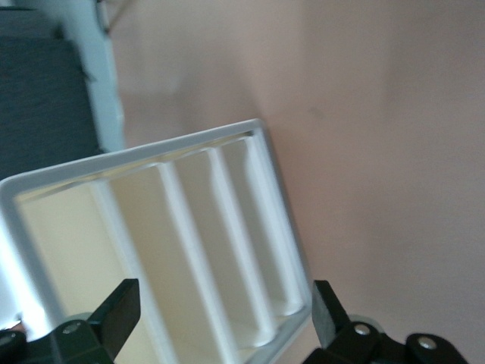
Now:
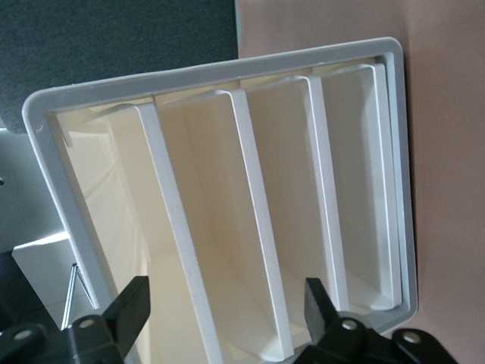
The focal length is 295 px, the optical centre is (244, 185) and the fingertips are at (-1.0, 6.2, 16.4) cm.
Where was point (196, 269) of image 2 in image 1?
[156, 310]
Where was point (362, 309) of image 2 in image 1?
[280, 318]
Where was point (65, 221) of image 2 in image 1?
[33, 283]
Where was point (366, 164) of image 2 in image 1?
[257, 205]
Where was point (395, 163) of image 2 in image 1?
[275, 200]
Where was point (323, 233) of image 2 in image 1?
[242, 261]
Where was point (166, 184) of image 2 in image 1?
[124, 241]
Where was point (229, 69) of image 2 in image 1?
[159, 147]
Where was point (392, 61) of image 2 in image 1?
[261, 134]
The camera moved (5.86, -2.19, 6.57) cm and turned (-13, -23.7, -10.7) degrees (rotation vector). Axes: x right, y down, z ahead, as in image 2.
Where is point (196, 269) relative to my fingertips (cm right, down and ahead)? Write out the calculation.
Same point in image 1: (156, 310)
Lens distortion: small
With the camera's turn undone = (156, 310) rotated by (13, 23.7, 10.7) degrees = (269, 227)
Disparity in x = 269 - 196 = 73 px
Pixels from centre = 269 - 244 = 25 px
Depth = (focal length × move right - pixels from centre × move ahead) / disparity = (295 × 5.86 - 25 × 6.57) / 73 = (1728.7 - 164.25) / 73 = 1564.45 / 73 = 21.4 cm
Right of the camera = (x - centre x) × depth / focal length = (196 - 244) × 21.4 / 295 = -3.5 cm
Down from the camera = (y - centre y) × depth / focal length = (269 - 185) × 21.4 / 295 = 6.1 cm
Offset = (right, down, depth) - fingertips = (-3.5, 6.1, 21.4) - (-1.0, 6.2, 16.4) = (-2.5, -0.1, 5.0) cm
Between the fingers? no
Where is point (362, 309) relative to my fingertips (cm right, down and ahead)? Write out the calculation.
Same point in image 1: (280, 318)
Lens distortion: small
With the camera's turn undone = (280, 318) rotated by (13, 23.7, 10.7) degrees = (387, 271)
Disparity in y = 271 - 309 = -38 px
Pixels from centre = 271 - 185 = 86 px
Depth = (focal length × move down - pixels from centre × move ahead) / disparity = (295 × (-2.19) - 86 × 6.57) / (-38) = (-646.05 - 565.02) / (-38) = -1211.07 / (-38) = 31.9 cm
Right of the camera ≈ 12.8 cm
Down from the camera ≈ 13.5 cm
Offset = (right, down, depth) - fingertips = (12.8, 13.5, 31.9) - (-1.0, 6.2, 16.4) = (13.8, 7.3, 15.5) cm
Between the fingers? no
